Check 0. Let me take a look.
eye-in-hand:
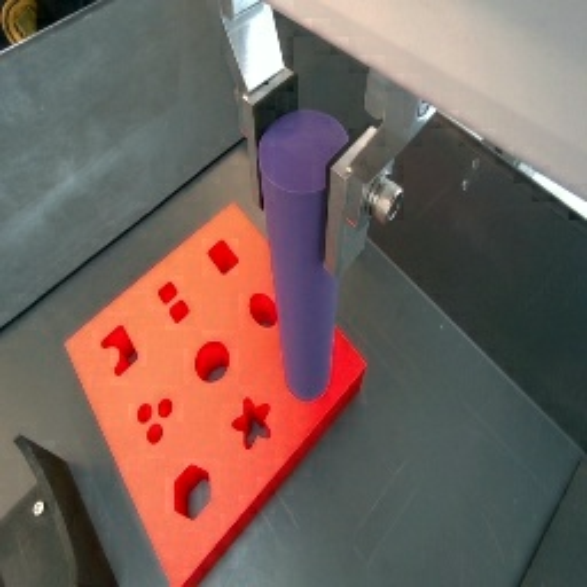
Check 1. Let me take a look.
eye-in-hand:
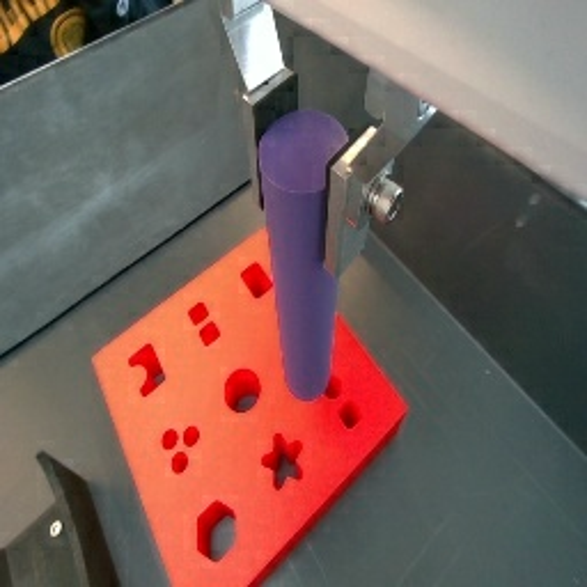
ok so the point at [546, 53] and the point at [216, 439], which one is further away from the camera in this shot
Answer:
the point at [216, 439]
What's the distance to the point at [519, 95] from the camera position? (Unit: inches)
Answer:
approximately 2.4 inches
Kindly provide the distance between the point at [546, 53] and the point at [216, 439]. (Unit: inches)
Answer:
approximately 12.6 inches
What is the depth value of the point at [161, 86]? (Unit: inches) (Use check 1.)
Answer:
approximately 19.3 inches
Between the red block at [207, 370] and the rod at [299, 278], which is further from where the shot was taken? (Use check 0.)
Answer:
the red block
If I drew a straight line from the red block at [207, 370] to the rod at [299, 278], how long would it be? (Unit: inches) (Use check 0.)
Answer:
approximately 10.7 inches
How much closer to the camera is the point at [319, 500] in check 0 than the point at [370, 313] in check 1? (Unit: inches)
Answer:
3.2 inches
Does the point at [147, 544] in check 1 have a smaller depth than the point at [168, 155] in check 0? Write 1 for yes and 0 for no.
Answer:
1
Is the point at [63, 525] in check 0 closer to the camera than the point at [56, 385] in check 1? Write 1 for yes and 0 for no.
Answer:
1
